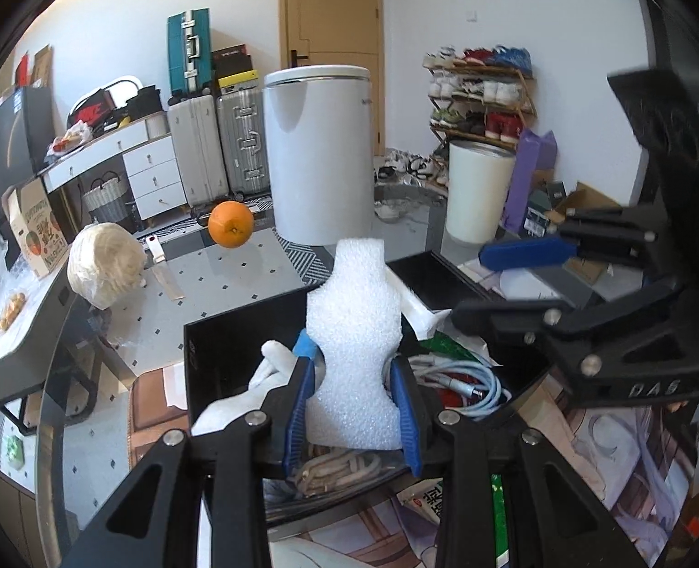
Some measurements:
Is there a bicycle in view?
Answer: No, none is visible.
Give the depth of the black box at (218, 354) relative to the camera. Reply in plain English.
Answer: The z-distance from the camera to the black box at (218, 354) is 0.157 meters.
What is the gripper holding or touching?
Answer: The gripper is holding a white foam piece with a narrow middle.
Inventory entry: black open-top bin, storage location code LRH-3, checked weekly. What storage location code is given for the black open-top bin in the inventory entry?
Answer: LRH-3
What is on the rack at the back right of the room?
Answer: Shoes
